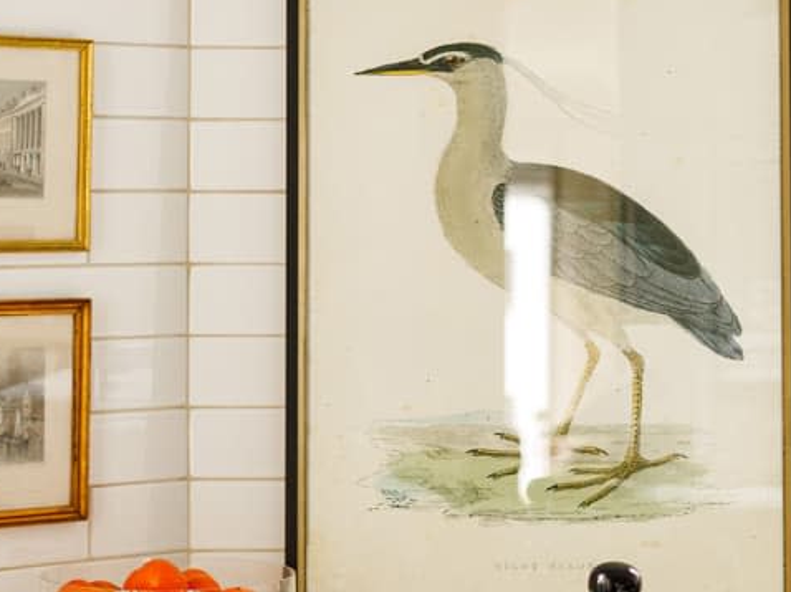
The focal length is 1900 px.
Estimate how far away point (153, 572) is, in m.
2.127
